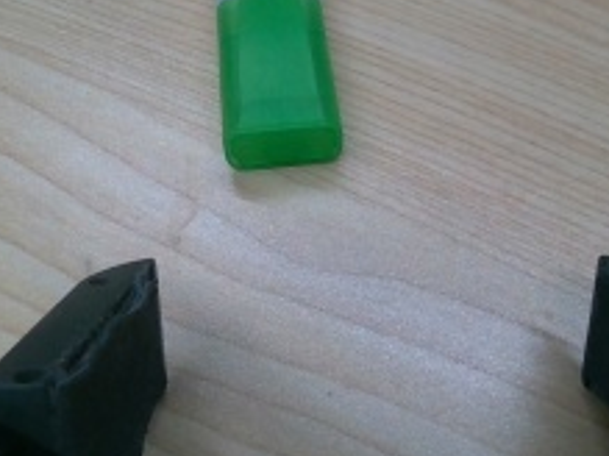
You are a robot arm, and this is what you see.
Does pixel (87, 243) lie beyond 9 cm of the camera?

Yes.

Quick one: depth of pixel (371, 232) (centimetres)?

Approx. 12.3 cm.

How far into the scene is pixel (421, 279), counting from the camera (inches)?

Approx. 4.6 in.

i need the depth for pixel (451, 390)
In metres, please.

Approx. 0.106 m.

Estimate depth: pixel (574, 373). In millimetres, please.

Approx. 107 mm.

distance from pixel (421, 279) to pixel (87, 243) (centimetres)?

Approx. 6.7 cm.

